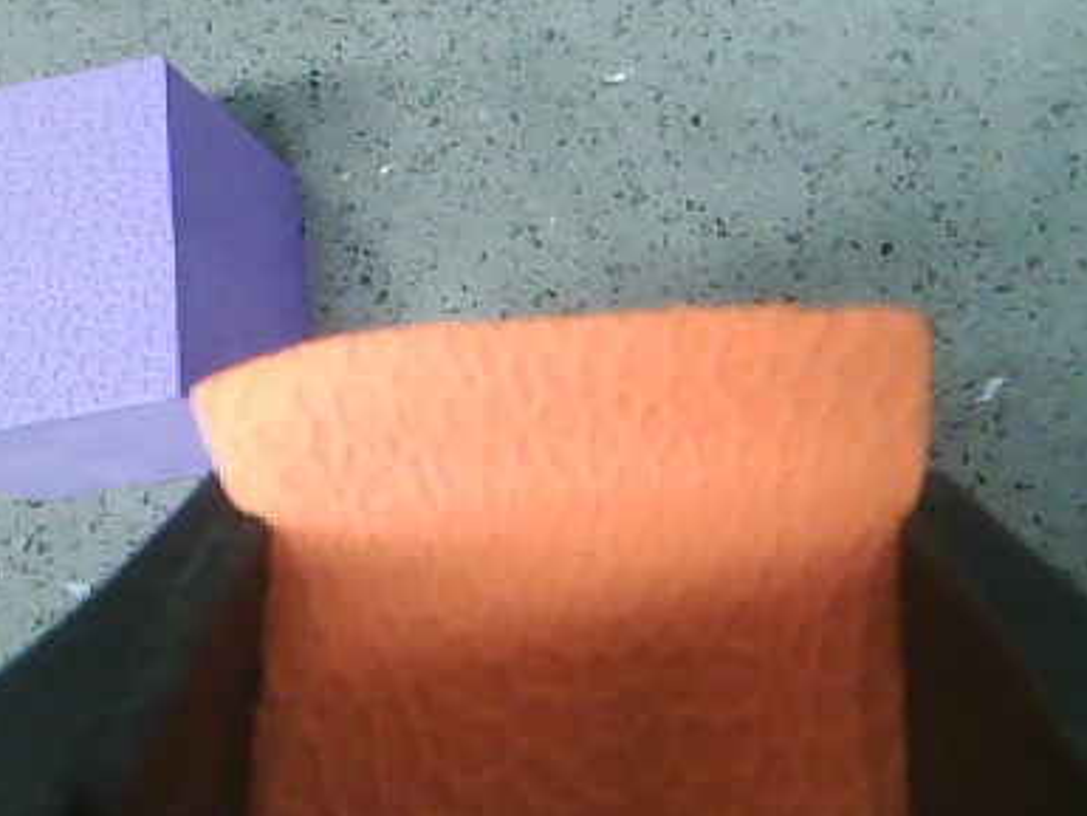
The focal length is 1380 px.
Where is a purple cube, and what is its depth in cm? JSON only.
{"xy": [74, 244], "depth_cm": 23.0}
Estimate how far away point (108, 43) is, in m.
0.311
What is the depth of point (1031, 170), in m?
0.262
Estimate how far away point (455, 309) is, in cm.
27.6
